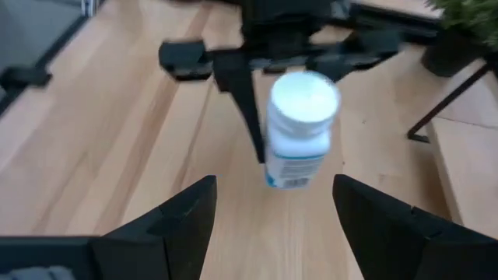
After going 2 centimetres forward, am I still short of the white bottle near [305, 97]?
yep
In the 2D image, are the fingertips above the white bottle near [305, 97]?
Nope.
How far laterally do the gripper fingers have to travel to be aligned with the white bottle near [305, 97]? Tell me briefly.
That's 2.0 centimetres right.
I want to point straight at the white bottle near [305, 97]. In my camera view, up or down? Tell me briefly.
Move the hand up.
